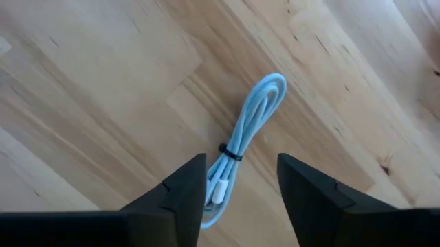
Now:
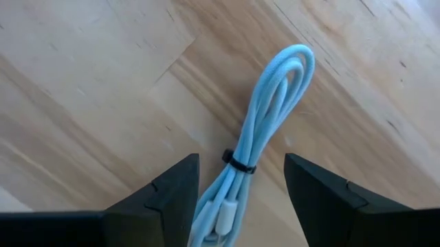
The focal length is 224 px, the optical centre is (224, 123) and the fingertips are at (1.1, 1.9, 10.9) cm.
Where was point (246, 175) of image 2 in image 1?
[235, 162]
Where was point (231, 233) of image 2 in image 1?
[222, 203]
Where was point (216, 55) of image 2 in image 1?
[218, 74]
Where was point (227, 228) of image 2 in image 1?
[220, 199]
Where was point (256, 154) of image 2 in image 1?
[243, 147]
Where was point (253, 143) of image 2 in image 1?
[242, 139]
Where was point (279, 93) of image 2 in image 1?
[261, 106]
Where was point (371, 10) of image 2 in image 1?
[327, 50]
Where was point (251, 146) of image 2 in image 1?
[240, 141]
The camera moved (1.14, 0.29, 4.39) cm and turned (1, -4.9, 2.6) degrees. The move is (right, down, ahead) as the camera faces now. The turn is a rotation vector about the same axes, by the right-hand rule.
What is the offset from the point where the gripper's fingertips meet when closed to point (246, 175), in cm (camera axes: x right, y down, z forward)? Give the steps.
Match in image 1: (235, 162)
Lens distortion: small
Corrected for the turn = (235, 162) rotated by (-1, 4.9, -2.6) degrees = (256, 165)
Shift in x = 256 - 246 = 10 px
Pixels from centre = 256 - 224 = 32 px
Depth = (focal length · move right - pixels from centre · move ahead) / shift = (224 · 1.14 - 32 · 4.39) / 10 = (255.36 - 140.48) / 10 = 114.88 / 10 = 11.5 cm
Right of the camera = (x - centre x) · depth / focal length = (246 - 224) · 11.5 / 224 = 1.1 cm
Down from the camera = (y - centre y) · depth / focal length = (175 - 123) · 11.5 / 224 = 2.7 cm
Offset = (right, down, depth) - fingertips = (1.1, 2.7, 11.5) - (1.1, 1.9, 10.9) = (0.0, 0.8, 0.6) cm
Is that point where the fingertips would close? yes
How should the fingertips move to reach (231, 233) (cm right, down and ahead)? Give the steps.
Match in image 1: (222, 203)
Lens distortion: small
Corrected for the turn = (222, 203) rotated by (-1, 4.9, -2.6) degrees = (245, 207)
Shift in y = 207 - 233 = -26 px
Pixels from centre = 207 - 123 = 84 px
Depth = (focal length · move down - pixels from centre · move ahead) / shift = (224 · 0.29 - 84 · 4.39) / (-26) = (64.96 - 368.76) / (-26) = -303.8 / (-26) = 11.7 cm
Right of the camera = (x - centre x) · depth / focal length = (231 - 224) · 11.7 / 224 = 0.4 cm
Down from the camera = (y - centre y) · depth / focal length = (233 - 123) · 11.7 / 224 = 5.7 cm
Offset = (right, down, depth) - fingertips = (0.4, 5.7, 11.7) - (1.1, 1.9, 10.9) = (-0.7, 3.8, 0.8) cm
Is that point where the fingertips would close? no
